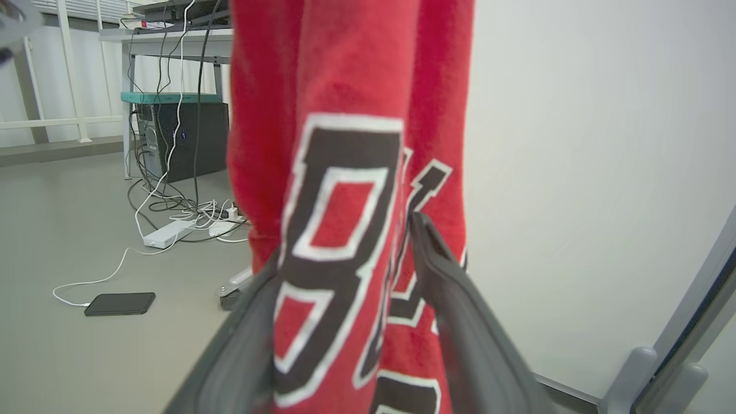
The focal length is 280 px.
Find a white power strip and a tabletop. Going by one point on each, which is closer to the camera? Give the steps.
White power strip: pixel (166, 233), depth ≈ 114.9 cm
Tabletop: pixel (166, 35), depth ≈ 98.6 cm
Depths: 98.6 < 114.9
Answer: tabletop
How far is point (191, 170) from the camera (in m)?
1.809
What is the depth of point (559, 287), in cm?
55.6
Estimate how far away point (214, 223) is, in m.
1.274
